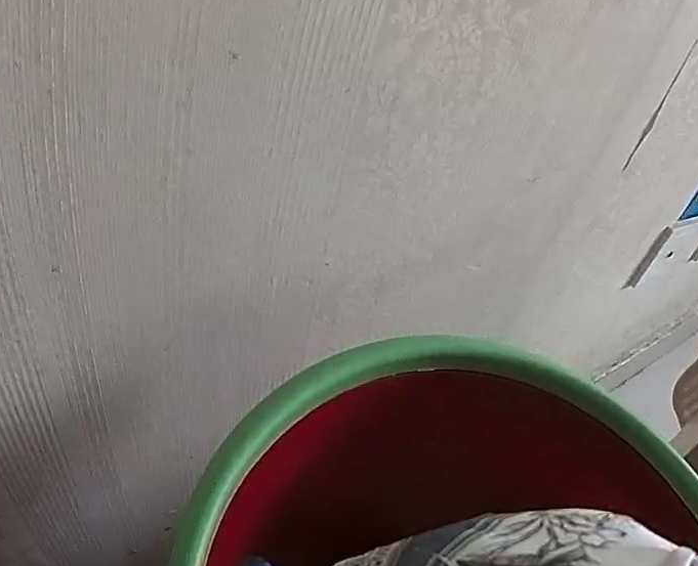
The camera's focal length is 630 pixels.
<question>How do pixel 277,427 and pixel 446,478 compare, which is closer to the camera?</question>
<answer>pixel 277,427</answer>
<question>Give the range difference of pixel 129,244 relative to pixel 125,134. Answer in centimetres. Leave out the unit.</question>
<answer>3.1</answer>
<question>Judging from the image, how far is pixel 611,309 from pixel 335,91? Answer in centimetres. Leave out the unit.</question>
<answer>53.5</answer>
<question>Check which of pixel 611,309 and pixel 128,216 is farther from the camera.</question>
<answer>pixel 611,309</answer>
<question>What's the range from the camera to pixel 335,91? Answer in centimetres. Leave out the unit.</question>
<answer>23.4</answer>
